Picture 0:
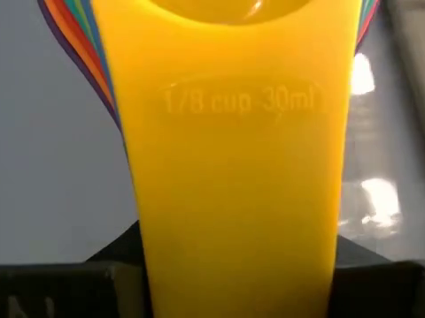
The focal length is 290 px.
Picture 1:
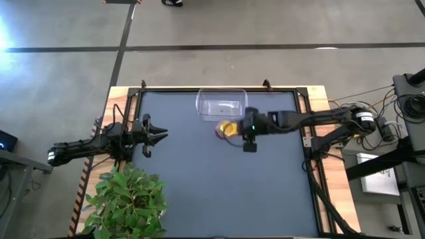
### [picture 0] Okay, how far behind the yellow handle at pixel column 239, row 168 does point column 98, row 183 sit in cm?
With the yellow handle at pixel column 239, row 168 set to zero depth, point column 98, row 183 sits at 16.7 centimetres.

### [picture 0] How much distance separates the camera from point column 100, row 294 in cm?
The camera is separated from point column 100, row 294 by 3.5 centimetres.

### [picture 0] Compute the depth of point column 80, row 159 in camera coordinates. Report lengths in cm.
Point column 80, row 159 has a depth from the camera of 22.2 centimetres.

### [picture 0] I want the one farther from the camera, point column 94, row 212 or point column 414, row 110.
Between point column 94, row 212 and point column 414, row 110, the greater distance from the camera belongs to point column 414, row 110.

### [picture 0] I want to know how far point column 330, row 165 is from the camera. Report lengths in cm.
Measured from the camera, point column 330, row 165 is 5.7 centimetres away.

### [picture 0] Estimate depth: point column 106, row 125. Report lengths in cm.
Point column 106, row 125 sits 23.4 centimetres from the camera.

